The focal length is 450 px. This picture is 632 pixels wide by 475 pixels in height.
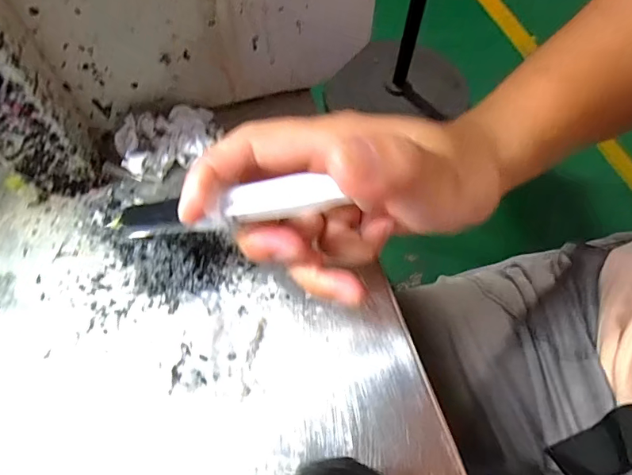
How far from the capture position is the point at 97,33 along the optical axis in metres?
0.24

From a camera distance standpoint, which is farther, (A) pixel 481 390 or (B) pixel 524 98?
(A) pixel 481 390

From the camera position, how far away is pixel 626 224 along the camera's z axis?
1234 mm

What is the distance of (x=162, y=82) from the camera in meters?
0.28

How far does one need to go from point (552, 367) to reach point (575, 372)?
0.062 feet

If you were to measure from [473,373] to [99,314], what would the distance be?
30.5cm

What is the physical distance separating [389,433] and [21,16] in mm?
283

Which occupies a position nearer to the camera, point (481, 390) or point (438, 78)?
point (481, 390)

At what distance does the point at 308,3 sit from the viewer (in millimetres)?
267

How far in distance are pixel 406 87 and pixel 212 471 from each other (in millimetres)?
1199

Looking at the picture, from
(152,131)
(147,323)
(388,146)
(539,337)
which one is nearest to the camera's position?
(388,146)

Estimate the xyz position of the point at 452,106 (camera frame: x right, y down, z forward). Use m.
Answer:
(0.396, -0.379, 1.292)

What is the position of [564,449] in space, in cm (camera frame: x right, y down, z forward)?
(18.1, 15.4, 32.4)

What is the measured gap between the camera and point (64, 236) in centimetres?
27.5

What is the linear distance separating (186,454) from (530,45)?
1556 mm

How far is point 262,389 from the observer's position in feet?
0.77

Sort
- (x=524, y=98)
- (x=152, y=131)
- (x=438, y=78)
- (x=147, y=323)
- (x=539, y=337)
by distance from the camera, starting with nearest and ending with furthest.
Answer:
(x=524, y=98)
(x=147, y=323)
(x=152, y=131)
(x=539, y=337)
(x=438, y=78)

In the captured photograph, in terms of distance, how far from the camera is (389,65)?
4.156ft

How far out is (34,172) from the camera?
0.26m

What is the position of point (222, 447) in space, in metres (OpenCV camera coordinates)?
(-0.047, 0.105, 0.222)

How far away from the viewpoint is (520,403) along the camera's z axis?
1.264 ft

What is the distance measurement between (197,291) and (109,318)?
5.2 cm
